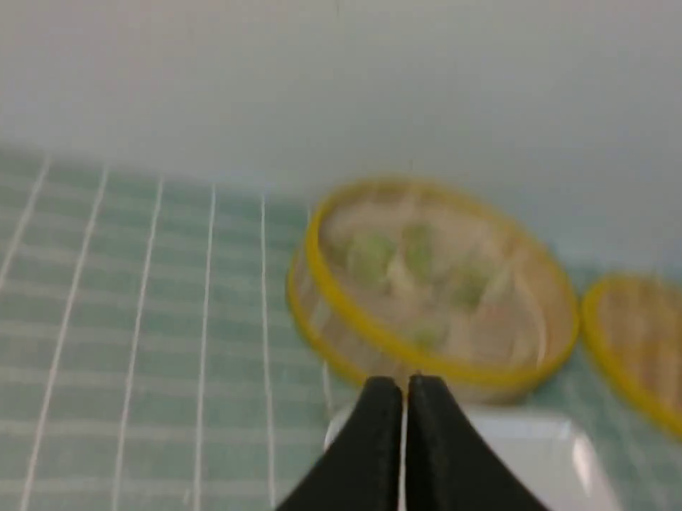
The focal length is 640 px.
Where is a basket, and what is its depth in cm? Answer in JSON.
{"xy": [366, 350], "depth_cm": 48.3}
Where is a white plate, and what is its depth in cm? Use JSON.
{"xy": [540, 444], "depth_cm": 52.9}
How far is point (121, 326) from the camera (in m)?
0.465
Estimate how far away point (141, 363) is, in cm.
45.0
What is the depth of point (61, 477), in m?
0.378
